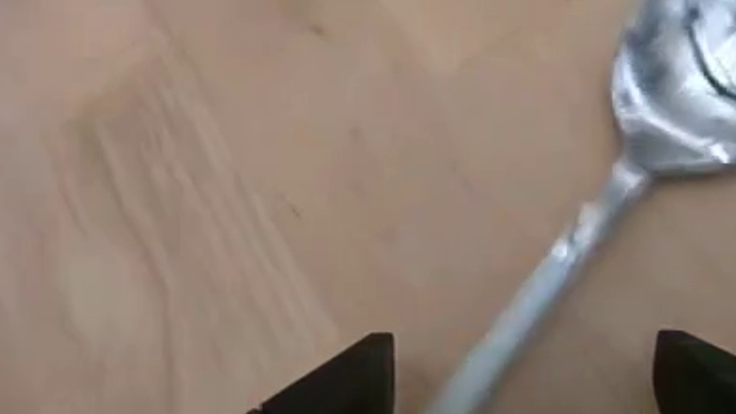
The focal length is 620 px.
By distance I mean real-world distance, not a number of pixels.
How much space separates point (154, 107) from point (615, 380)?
119 mm

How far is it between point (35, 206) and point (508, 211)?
0.107 meters

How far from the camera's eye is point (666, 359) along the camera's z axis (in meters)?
0.093

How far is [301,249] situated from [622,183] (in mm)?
66

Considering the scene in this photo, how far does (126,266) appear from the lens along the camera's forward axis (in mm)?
139

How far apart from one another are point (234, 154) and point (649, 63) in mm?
89

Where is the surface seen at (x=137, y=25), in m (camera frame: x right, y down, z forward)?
(-0.056, -0.044, 0.165)

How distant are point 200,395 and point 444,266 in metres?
0.054

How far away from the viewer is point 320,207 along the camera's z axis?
13.2 centimetres

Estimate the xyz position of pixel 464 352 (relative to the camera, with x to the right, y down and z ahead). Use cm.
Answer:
(1.8, 2.7, 11.2)

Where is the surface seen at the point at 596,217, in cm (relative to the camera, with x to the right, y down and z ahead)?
(4.4, 0.2, 11.4)

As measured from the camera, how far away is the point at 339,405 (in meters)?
0.076

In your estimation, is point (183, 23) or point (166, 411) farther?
point (183, 23)

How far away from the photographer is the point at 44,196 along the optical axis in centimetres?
15.2

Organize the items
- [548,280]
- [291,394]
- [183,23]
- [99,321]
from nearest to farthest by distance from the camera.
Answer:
[291,394] < [548,280] < [99,321] < [183,23]

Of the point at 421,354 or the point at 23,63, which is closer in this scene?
the point at 421,354

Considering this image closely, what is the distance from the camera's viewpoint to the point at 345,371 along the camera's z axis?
0.287 feet

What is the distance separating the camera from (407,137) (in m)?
0.133

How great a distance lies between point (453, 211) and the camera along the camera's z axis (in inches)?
4.87

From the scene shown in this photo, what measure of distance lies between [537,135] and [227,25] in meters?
0.081

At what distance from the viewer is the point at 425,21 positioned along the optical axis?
0.470 ft

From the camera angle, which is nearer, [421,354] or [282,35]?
[421,354]

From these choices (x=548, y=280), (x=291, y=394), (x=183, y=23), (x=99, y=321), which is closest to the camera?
(x=291, y=394)
